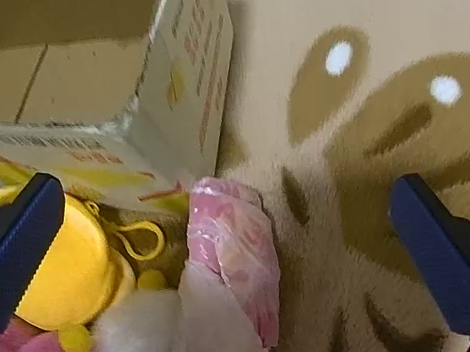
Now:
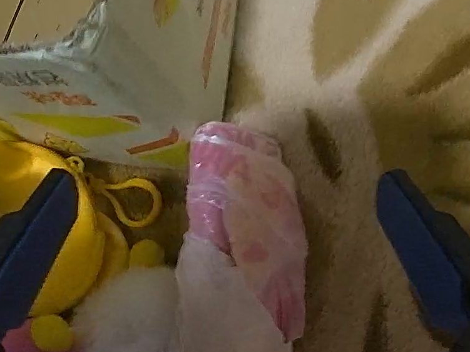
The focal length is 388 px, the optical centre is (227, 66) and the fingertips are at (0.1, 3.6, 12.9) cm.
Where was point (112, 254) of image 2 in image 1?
[122, 281]
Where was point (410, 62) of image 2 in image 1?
[369, 128]
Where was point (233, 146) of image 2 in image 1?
[223, 196]
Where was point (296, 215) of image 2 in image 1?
[272, 250]
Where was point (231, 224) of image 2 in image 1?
[222, 254]
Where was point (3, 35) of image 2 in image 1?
[22, 93]
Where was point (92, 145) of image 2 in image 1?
[108, 193]
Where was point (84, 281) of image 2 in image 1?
[100, 300]
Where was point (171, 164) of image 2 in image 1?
[172, 210]
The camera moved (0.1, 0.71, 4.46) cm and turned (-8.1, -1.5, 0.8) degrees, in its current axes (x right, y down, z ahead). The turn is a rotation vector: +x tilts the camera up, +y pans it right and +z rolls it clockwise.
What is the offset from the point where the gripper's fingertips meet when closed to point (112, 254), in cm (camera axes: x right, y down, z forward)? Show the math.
Match in image 1: (122, 281)
Lens distortion: too large to triangulate
Depth ~ 15.3 cm
Right of the camera ~ -5.1 cm
Down from the camera ~ 8.4 cm
Offset = (right, down, depth) - fingertips = (-5.1, 8.4, 15.3) - (0.1, 3.6, 12.9) = (-5.2, 4.8, 2.4) cm
Between the fingers? no
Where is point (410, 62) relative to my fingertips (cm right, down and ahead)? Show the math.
Match in image 1: (369, 128)
Lens distortion: too large to triangulate
Depth ~ 17.3 cm
Right of the camera ~ 8.9 cm
Down from the camera ~ -0.2 cm
Offset = (right, down, depth) - fingertips = (8.9, -0.2, 17.3) - (0.1, 3.6, 12.9) = (8.8, -3.8, 4.4) cm
Between the fingers? no
